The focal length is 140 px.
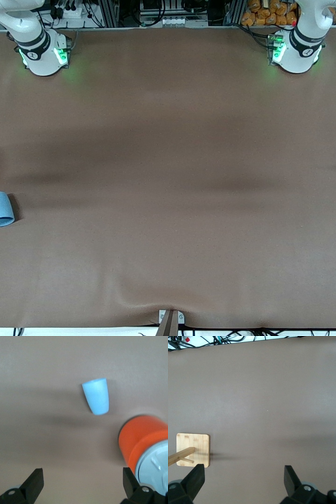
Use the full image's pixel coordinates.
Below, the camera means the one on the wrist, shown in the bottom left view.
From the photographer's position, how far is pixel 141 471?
0.303 metres

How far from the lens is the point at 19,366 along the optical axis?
0.474 meters

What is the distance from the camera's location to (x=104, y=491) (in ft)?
1.872

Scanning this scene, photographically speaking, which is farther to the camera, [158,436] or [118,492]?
[118,492]

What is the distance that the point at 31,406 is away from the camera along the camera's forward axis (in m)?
0.506

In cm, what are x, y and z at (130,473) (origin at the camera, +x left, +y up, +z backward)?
(-4.5, -5.2, -12.9)

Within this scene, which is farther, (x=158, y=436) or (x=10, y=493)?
(x=158, y=436)

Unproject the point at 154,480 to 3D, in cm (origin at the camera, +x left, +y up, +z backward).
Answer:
(-16.5, -14.2, -30.4)

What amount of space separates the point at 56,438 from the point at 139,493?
0.456m

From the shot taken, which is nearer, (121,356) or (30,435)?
(121,356)

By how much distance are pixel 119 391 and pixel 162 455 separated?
0.830 feet

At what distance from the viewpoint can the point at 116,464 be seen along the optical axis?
532 mm

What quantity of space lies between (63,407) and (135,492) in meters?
0.424

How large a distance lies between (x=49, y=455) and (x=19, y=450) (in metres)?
0.122

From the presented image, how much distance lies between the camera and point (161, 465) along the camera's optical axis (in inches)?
11.53

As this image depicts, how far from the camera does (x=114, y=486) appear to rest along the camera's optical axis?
55.9 cm

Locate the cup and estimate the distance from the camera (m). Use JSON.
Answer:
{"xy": [96, 396], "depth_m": 0.398}

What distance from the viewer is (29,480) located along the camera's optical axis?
125 mm

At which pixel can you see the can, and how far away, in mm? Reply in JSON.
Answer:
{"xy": [154, 448], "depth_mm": 286}
